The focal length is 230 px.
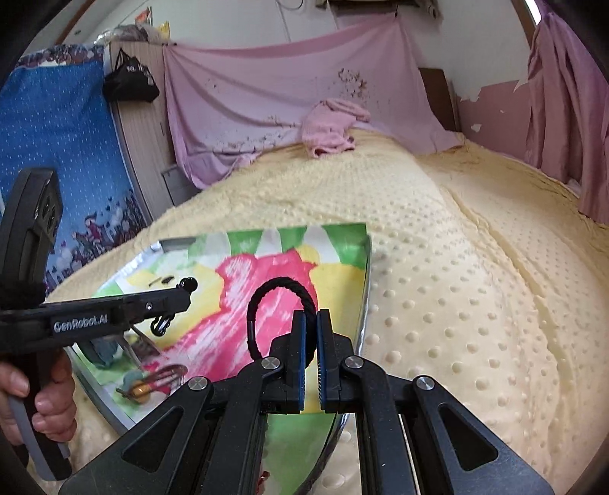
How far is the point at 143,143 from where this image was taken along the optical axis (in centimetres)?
106.4

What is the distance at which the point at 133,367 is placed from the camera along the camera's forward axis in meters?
0.160

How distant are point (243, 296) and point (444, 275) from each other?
0.663 ft

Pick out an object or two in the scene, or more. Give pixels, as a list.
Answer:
- black hair tie (280,284)

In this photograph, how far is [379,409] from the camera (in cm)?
5.5

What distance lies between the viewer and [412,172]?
51.8cm

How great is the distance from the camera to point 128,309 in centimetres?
10.2

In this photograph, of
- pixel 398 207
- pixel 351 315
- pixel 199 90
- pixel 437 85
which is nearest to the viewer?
pixel 351 315

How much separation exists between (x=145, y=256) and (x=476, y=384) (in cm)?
45.2

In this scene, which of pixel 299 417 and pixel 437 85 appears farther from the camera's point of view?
pixel 437 85

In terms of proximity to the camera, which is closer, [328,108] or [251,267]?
[251,267]

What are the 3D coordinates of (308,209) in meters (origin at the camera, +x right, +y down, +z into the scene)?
(0.003, -0.081, 0.395)

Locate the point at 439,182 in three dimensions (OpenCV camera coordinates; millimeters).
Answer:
(386, -215, 573)

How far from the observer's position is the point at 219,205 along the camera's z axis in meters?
0.550

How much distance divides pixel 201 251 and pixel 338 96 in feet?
4.465

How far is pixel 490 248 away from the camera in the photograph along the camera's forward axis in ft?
0.970

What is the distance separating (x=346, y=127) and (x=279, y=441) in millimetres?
1095

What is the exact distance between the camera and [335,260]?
24.0 centimetres
